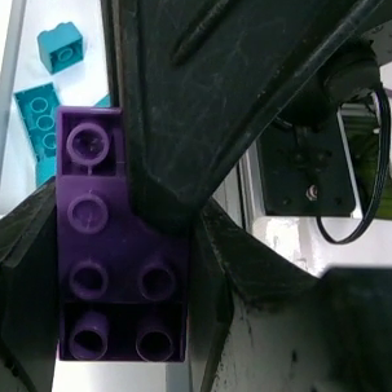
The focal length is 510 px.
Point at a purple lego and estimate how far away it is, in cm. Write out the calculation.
Pixel: (119, 257)
Endpoints: (57, 234), (170, 234)
Apparent size = 170 - 57 = 113 px
Physical size ≈ 2.7 cm
Distance = focal length · physical size / apparent size = 510 · 2.7 / 113 = 12.2 cm
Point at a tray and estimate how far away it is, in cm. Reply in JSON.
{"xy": [12, 17], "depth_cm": 42.2}
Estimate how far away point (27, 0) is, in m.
0.46
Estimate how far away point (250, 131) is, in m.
0.11
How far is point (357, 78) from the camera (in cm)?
30.7
